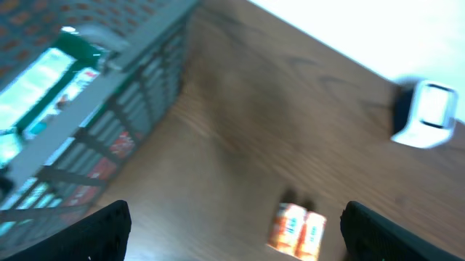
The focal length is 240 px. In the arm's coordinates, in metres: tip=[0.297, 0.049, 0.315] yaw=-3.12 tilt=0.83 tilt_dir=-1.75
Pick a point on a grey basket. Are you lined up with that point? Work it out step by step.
Grey basket: at (59, 172)
Going straight down, the gripper lands at: (191, 215)
Offset right in the picture: about -0.133 m
Offset up in the picture: about 0.035 m
Picture right, in the arm's axes = (cos(yaw), sin(yaw)) = (cos(-3.12), sin(-3.12)) = (-1.000, -0.022)
Picture up, in the arm's axes = (-sin(yaw), cos(yaw)) = (0.022, -1.000)
Move = offset right * picture right + offset up * picture up = -0.133 * (-1.000, -0.022) + 0.035 * (0.022, -1.000) = (0.134, -0.032) m
New position = tip + move = (0.297, 0.049) + (0.134, -0.032) = (0.431, 0.017) m
Distance to move = sqrt(0.134^2 + (-0.032)^2) = 0.138 m
Lined up (within 0.02 m)? 0.138 >= 0.02, so no
